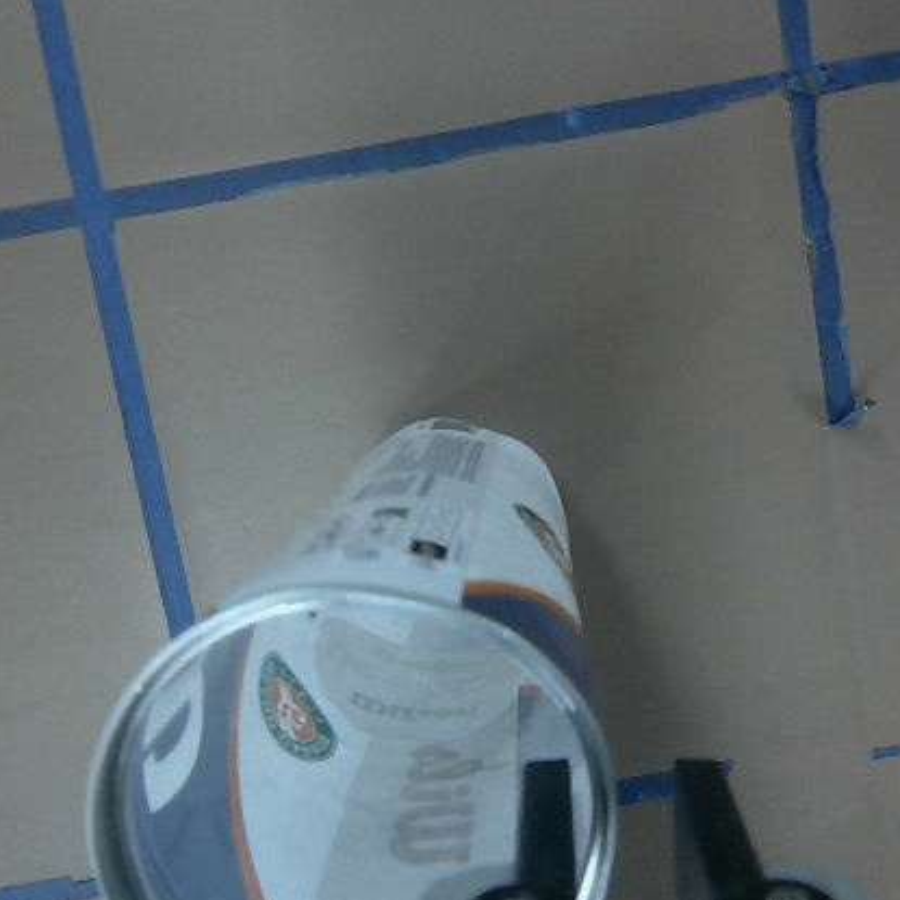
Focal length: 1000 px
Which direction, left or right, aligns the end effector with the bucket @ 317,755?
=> Left, that's it.
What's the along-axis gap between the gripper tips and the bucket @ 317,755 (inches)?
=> 1.9 inches.
